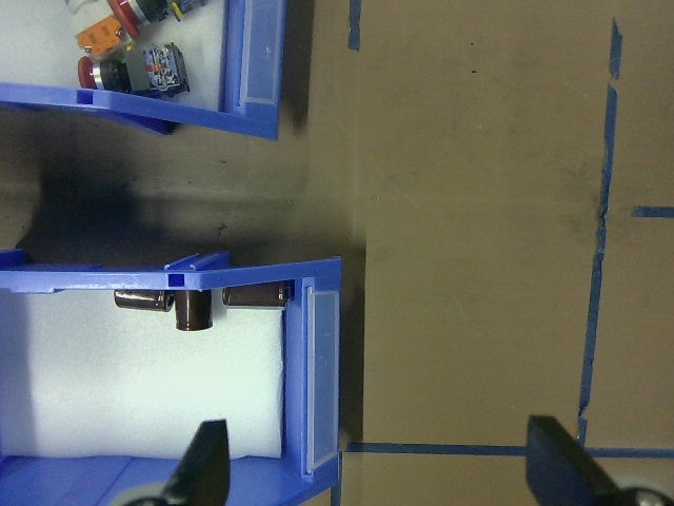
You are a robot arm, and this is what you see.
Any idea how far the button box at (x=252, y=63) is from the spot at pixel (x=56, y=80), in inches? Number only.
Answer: 7.2
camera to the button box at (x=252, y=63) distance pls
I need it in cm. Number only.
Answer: 38.0
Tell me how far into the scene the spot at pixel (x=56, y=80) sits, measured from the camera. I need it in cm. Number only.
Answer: 42.1
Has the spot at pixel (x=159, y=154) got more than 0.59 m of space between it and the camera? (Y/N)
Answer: N
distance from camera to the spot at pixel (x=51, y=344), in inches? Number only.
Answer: 16.8
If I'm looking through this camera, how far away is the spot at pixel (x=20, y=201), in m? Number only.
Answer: 0.445
